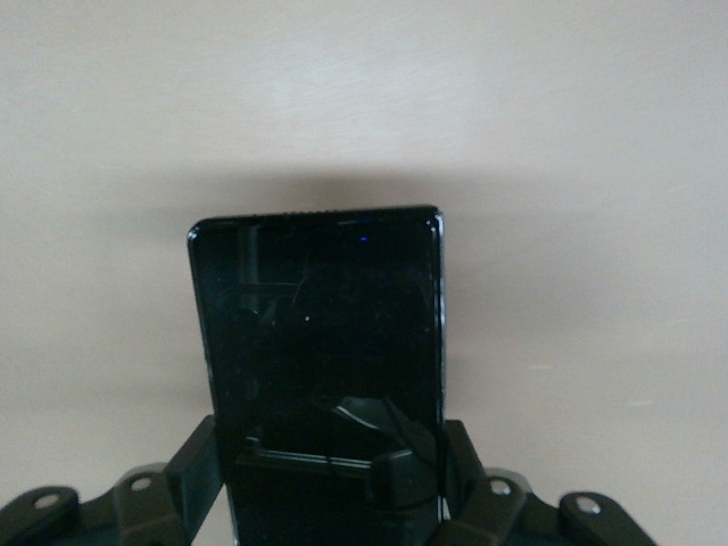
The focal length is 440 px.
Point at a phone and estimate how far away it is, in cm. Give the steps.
Position in the image: (320, 304)
Edge pixels: (211, 379), (443, 375)
Size in the image = sqrt((443 - 211)^2 + (379 - 375)^2) = 232 px
Real size: about 6.9 cm
Distance = focal length * real size / size in the image = 440 * 6.9 / 232 = 13.1 cm
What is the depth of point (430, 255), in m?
0.118
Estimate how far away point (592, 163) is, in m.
0.189
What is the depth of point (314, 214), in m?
0.120
